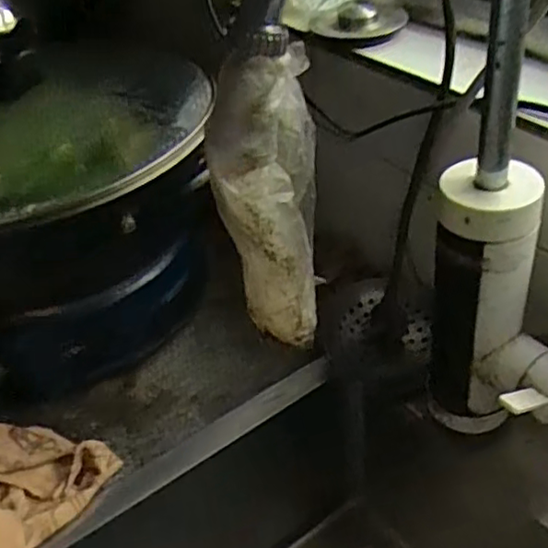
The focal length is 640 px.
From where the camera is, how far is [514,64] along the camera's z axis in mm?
329

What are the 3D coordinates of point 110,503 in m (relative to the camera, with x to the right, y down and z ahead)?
(-0.122, 0.171, 0.476)

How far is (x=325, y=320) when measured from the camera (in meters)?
0.59

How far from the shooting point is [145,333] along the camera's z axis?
1.888 feet

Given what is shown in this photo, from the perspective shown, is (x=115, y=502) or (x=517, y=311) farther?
(x=115, y=502)

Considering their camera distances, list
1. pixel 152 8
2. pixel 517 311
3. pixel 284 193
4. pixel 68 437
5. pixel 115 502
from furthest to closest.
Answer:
pixel 152 8, pixel 68 437, pixel 115 502, pixel 517 311, pixel 284 193

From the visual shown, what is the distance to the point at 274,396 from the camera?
0.54 m

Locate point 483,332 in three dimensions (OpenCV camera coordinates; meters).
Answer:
(0.134, 0.038, 0.414)

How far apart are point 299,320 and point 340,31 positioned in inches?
12.67

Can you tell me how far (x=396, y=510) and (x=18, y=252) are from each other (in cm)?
40.2

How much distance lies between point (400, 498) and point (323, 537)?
88 mm

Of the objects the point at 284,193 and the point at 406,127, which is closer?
the point at 284,193

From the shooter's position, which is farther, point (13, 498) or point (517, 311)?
point (13, 498)

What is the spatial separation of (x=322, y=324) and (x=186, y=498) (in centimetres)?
19.4

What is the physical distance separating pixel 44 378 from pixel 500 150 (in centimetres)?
41.4

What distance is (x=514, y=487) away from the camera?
535 millimetres

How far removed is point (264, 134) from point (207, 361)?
0.36 metres

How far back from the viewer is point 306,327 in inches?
13.69

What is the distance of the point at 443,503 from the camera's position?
0.57 metres

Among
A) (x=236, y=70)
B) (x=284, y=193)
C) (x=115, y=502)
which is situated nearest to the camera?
(x=236, y=70)

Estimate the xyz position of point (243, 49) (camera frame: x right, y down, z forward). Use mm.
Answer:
(-12, -89, 255)

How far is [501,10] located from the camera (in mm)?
309

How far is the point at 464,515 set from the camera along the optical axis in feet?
1.85
